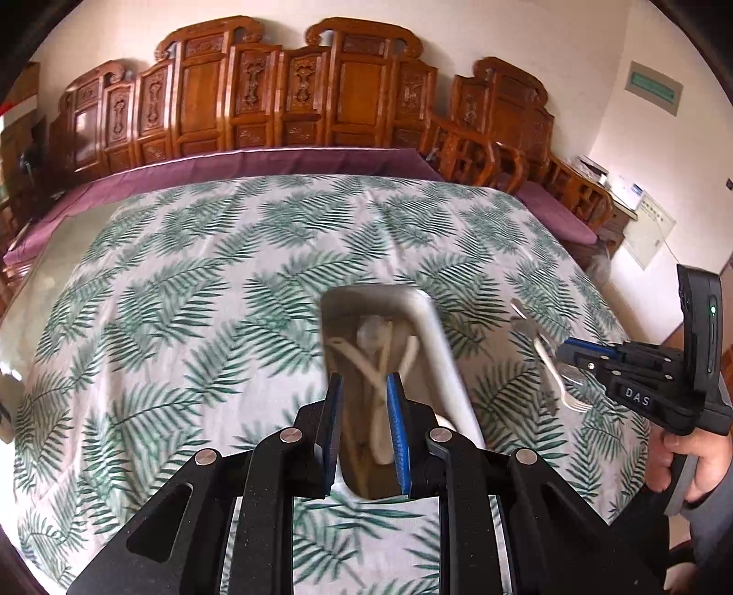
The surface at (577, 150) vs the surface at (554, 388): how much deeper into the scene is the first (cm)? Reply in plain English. It's 97.8 cm deeper.
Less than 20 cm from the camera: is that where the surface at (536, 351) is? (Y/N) N
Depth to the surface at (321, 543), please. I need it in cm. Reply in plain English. Close to 17.6 cm.
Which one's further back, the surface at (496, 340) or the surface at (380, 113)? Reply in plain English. The surface at (380, 113), by depth.
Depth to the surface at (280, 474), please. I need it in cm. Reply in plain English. 6.3 cm or so.
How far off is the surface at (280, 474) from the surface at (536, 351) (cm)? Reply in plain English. approx 39.1 cm
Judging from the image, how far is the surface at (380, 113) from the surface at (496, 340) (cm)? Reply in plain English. 113.9 cm
